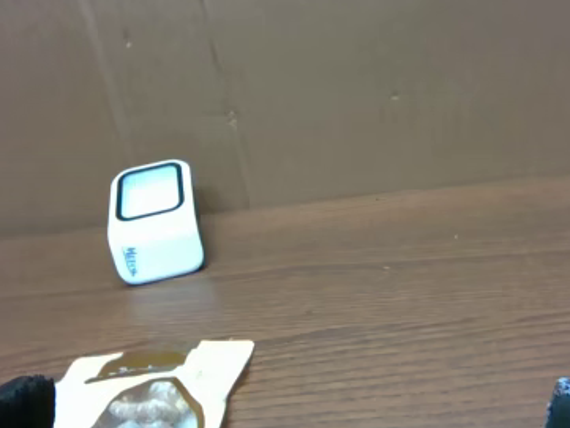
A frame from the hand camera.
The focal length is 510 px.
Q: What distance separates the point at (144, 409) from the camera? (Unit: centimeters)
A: 33.0 cm
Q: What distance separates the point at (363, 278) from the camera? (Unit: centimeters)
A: 46.9 cm
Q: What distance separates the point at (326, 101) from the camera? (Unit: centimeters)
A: 60.3 cm
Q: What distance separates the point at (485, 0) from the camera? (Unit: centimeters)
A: 53.3 cm
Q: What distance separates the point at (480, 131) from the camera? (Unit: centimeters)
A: 59.0 cm
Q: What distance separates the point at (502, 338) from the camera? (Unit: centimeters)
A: 36.4 cm
